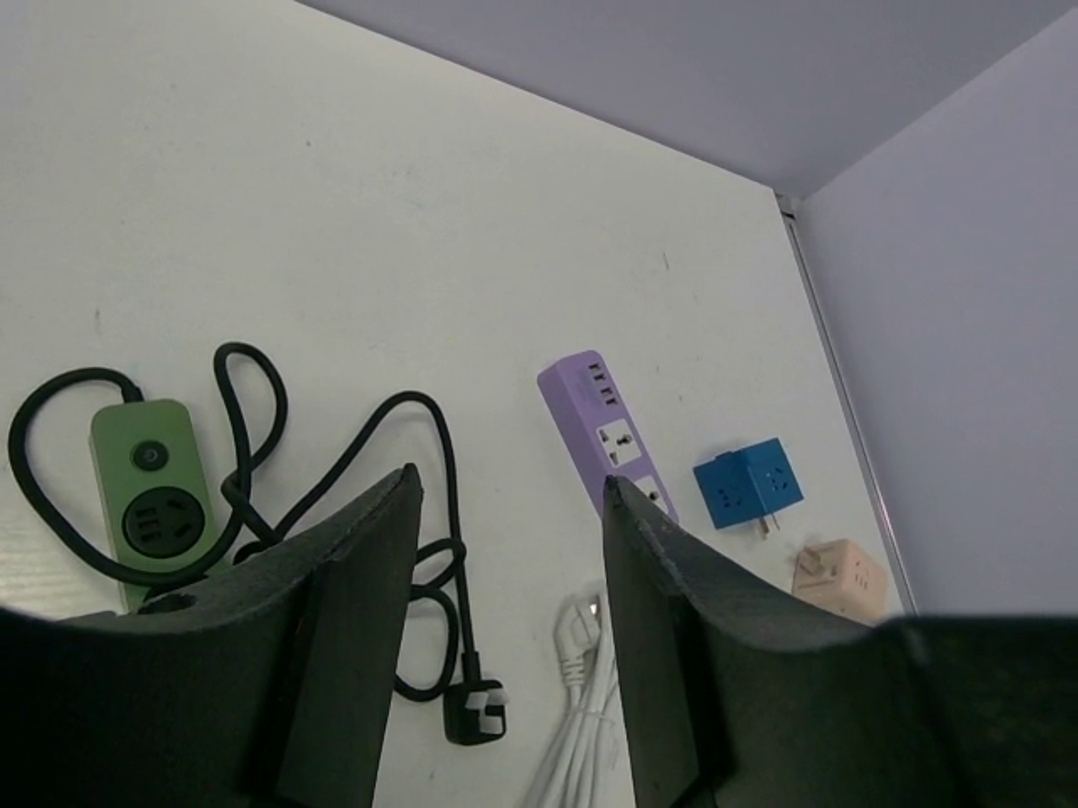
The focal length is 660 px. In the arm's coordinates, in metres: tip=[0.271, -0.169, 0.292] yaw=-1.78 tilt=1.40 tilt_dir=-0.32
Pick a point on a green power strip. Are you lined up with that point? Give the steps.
Green power strip: pixel (152, 480)
Going straight down, the gripper lands at: (246, 634)
Error right in the picture: about -0.066 m
Error up in the picture: about 0.065 m
Picture right, in the arm's axes = (cos(yaw), sin(yaw)) = (cos(-1.78), sin(-1.78)) = (-0.208, -0.978)
Picture up, in the arm's axes = (-sin(yaw), cos(yaw)) = (0.978, -0.208)
Move = error right * picture right + error up * picture up = -0.066 * (-0.208, -0.978) + 0.065 * (0.978, -0.208) = (0.077, 0.051) m
Target = tip + move = (0.271, -0.169) + (0.077, 0.051) = (0.348, -0.118) m
Length of the move = sqrt(0.077^2 + 0.051^2) = 0.092 m
Lined up (within 0.02 m)? 0.092 >= 0.02, so no
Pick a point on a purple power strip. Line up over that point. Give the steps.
Purple power strip: pixel (585, 403)
Going straight down, the gripper lands at: (246, 634)
Error right in the picture: about 0.205 m
Error up in the picture: about 0.188 m
Picture right, in the arm's axes = (cos(yaw), sin(yaw)) = (cos(-1.78), sin(-1.78)) = (-0.208, -0.978)
Picture up, in the arm's axes = (-sin(yaw), cos(yaw)) = (0.978, -0.208)
Move = error right * picture right + error up * picture up = 0.205 * (-0.208, -0.978) + 0.188 * (0.978, -0.208) = (0.141, -0.240) m
Target = tip + move = (0.271, -0.169) + (0.141, -0.240) = (0.412, -0.409) m
Length of the move = sqrt(0.141^2 + (-0.240)^2) = 0.278 m
Already lined up (within 0.02 m)? 0.278 >= 0.02, so no
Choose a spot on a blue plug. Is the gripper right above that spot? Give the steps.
Blue plug: pixel (747, 483)
Going straight down, the gripper lands at: (246, 634)
Error right in the picture: about 0.357 m
Error up in the picture: about 0.148 m
Picture right, in the arm's axes = (cos(yaw), sin(yaw)) = (cos(-1.78), sin(-1.78)) = (-0.208, -0.978)
Picture up, in the arm's axes = (-sin(yaw), cos(yaw)) = (0.978, -0.208)
Move = error right * picture right + error up * picture up = 0.357 * (-0.208, -0.978) + 0.148 * (0.978, -0.208) = (0.070, -0.380) m
Target = tip + move = (0.271, -0.169) + (0.070, -0.380) = (0.341, -0.549) m
Length of the move = sqrt(0.070^2 + (-0.380)^2) = 0.386 m
Lined up (within 0.02 m)? 0.386 >= 0.02, so no
